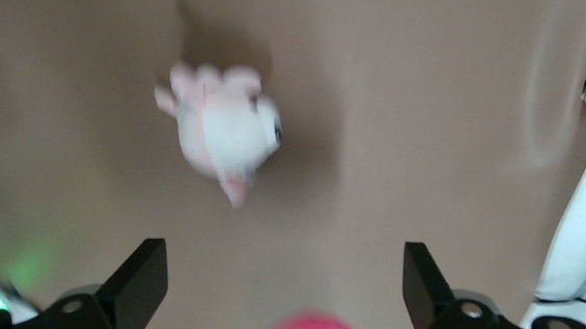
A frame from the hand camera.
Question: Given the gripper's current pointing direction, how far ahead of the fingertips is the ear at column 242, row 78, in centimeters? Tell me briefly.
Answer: Around 35.7 cm to go.

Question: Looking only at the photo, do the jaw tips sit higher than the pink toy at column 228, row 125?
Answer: No.

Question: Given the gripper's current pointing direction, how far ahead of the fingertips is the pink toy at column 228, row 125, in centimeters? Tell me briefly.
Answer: Around 27.7 cm to go.

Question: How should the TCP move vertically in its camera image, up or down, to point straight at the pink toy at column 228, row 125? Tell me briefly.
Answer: Looks like up.

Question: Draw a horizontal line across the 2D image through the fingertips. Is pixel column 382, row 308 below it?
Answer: Yes.

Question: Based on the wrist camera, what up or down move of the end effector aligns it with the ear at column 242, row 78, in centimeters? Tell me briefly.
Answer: 7.7 cm up.

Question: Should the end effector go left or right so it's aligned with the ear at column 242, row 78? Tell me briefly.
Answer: Left, that's it.

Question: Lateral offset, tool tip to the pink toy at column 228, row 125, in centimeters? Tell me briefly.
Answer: It's 8.0 cm to the left.

